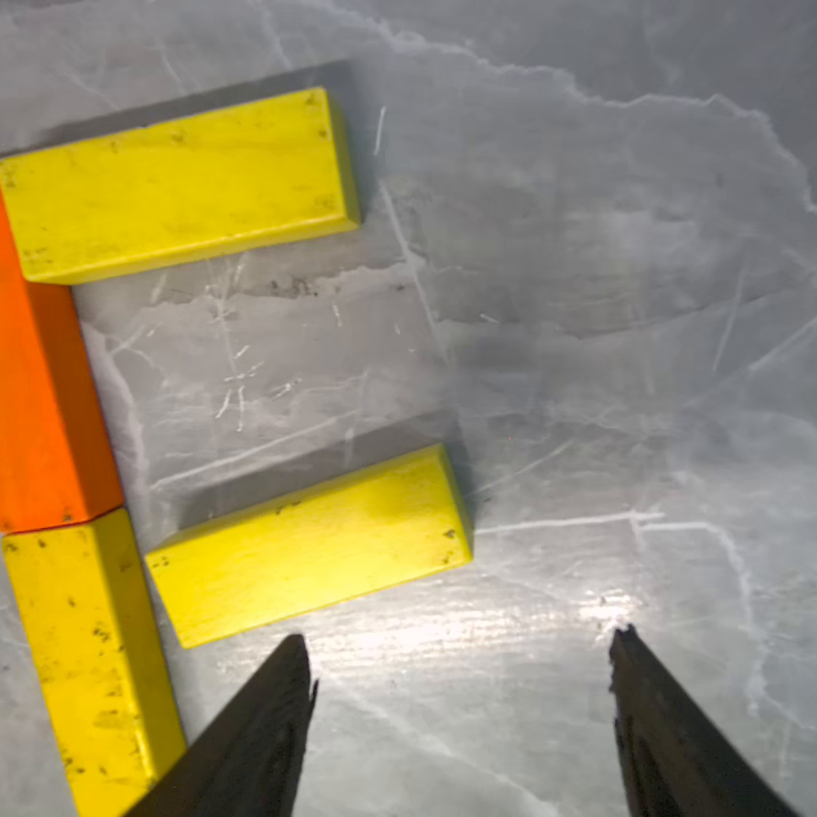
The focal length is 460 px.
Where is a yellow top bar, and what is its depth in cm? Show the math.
Pixel: (178, 185)
Edge pixels: (11, 229), (347, 156)
Span in the image = √((347 − 11)² + (229 − 156)²) = 344 px
Physical span ≈ 9.1 cm
Distance from the camera = focal length × physical span / span in the image = 460 × 9.1 / 344 = 12.2 cm
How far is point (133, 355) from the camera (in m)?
0.14
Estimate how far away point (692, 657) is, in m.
0.14
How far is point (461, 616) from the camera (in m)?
0.14
